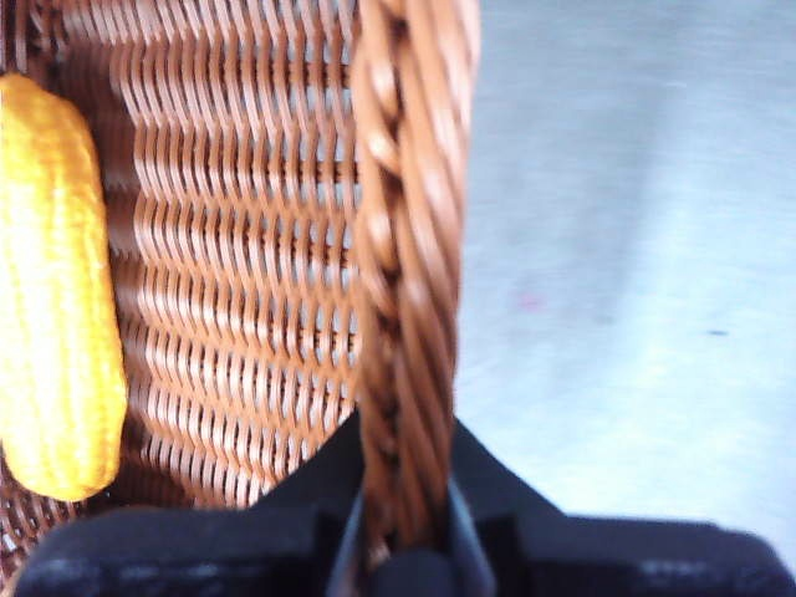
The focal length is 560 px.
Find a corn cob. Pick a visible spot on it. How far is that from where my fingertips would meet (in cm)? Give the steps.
Where the fingertips would meet: at (407, 404), depth ~ 13.4 cm
Corn cob: at (56, 285), depth ~ 19.0 cm
Ahead = object depth - fingertip depth = 19.0 - 13.4 = 5.6 cm
Right of the fingertips ~ -11.8 cm
Down from the fingertips ~ -3.0 cm
Straight-line distance = sqrt(ahead**2 + right**2 + down**2) = sqrt(5.6**2 + (-11.8)**2 + (-3.0)**2) = 13.4 cm
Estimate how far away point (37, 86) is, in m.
0.208
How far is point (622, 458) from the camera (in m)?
0.296
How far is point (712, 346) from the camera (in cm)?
27.8
